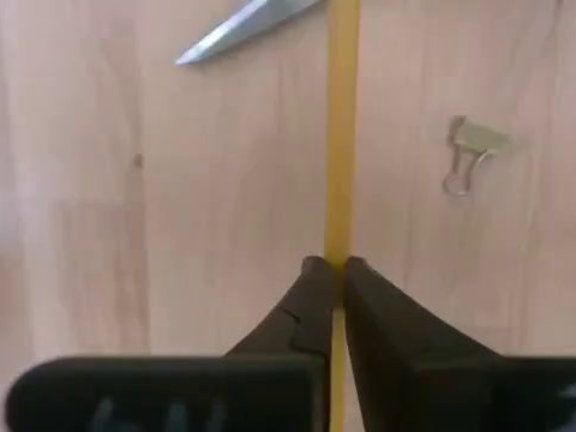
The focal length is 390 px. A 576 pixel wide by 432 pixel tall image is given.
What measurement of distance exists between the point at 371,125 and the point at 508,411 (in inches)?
4.12

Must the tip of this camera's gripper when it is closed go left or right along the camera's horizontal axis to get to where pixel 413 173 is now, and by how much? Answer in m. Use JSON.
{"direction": "right", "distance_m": 0.027}

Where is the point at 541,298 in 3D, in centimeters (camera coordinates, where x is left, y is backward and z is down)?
(-9.0, -13.3, 2.9)

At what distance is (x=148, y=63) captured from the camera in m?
0.132

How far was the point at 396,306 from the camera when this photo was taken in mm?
74

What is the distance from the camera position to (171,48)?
130 mm

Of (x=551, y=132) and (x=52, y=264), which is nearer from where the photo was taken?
(x=551, y=132)

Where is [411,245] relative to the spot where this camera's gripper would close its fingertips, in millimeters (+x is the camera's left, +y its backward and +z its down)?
(-28, -25, -8)

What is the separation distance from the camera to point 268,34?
12.6 cm

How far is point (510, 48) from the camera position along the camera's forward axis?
0.395 feet

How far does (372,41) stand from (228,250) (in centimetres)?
8.5

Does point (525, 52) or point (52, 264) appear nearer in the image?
point (525, 52)

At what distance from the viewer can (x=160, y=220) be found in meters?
0.140

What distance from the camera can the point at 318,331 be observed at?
0.213ft

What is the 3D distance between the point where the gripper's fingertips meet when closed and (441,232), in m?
0.046

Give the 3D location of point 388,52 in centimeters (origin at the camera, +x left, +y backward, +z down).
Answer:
(-3.2, -12.4, -5.3)

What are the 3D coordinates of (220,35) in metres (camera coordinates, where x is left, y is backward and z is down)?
(0.022, -0.125, -0.058)

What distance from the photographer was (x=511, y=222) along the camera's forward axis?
5.11 inches

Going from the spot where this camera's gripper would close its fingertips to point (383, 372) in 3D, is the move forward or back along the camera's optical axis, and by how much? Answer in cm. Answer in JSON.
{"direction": "back", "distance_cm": 3.7}

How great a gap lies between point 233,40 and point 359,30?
41 millimetres

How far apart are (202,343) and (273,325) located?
0.090m

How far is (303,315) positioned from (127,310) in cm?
10.1

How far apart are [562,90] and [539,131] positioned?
0.047ft

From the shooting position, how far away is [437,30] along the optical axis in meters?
0.122

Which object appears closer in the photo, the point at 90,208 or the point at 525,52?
the point at 525,52
